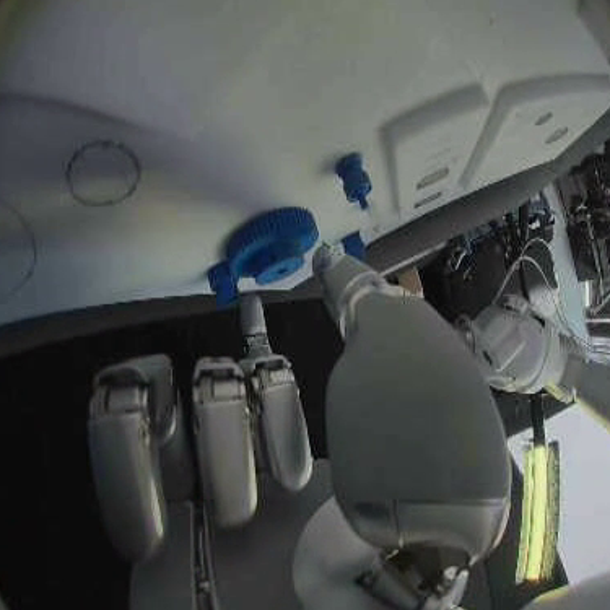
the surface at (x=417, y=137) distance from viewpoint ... 85 millimetres
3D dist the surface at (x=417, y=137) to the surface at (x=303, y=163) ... 54 millimetres
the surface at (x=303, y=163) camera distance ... 92 millimetres
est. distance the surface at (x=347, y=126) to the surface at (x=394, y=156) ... 35 millimetres
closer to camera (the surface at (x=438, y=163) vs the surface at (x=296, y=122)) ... The surface at (x=296, y=122)
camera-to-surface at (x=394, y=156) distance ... 98 millimetres
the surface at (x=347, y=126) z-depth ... 78 millimetres
